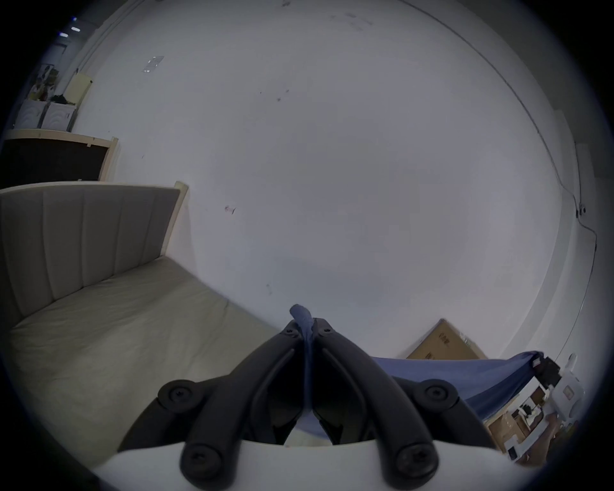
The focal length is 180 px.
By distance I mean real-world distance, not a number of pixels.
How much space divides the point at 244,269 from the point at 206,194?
0.385m

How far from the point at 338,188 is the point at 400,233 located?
32.9 cm

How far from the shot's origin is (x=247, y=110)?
64.0 cm

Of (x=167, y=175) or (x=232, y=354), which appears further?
(x=167, y=175)

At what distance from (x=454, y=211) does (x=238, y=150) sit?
1.045m

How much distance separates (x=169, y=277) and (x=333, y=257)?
741 millimetres

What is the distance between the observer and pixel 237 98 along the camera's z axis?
62.7cm

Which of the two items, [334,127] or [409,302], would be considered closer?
[334,127]

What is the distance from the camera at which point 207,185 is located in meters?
0.715

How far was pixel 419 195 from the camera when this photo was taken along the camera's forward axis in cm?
68.6

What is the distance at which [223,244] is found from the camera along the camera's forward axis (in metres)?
0.766

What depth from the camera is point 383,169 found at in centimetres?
67.5

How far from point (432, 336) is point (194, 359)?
1.166m

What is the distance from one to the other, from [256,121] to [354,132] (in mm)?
423

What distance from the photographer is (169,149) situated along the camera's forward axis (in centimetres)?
67.8

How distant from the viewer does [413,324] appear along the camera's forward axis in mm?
821

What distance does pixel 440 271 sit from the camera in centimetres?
75.3

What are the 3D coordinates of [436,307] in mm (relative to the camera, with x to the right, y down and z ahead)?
(709, 337, 798)

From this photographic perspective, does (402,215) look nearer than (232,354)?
No

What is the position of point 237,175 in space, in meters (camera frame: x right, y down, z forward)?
(-0.297, -0.301, 0.704)

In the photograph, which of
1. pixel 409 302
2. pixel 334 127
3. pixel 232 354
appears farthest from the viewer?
pixel 409 302

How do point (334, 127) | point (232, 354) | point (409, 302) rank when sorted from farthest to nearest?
point (409, 302)
point (334, 127)
point (232, 354)

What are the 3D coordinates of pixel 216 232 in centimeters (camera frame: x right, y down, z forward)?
(-41.3, -6.1, 75.7)
